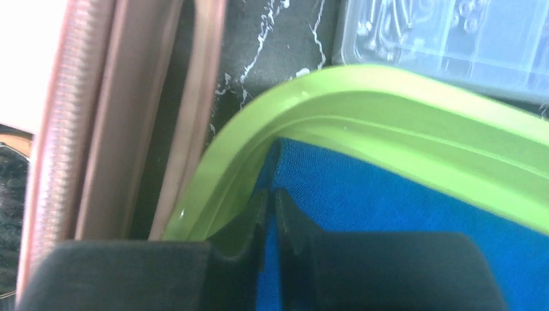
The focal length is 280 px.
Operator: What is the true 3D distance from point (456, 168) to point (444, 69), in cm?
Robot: 6.3
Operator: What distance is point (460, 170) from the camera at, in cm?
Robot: 17.2
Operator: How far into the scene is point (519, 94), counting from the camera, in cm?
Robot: 18.7
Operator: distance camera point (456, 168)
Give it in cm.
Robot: 17.1
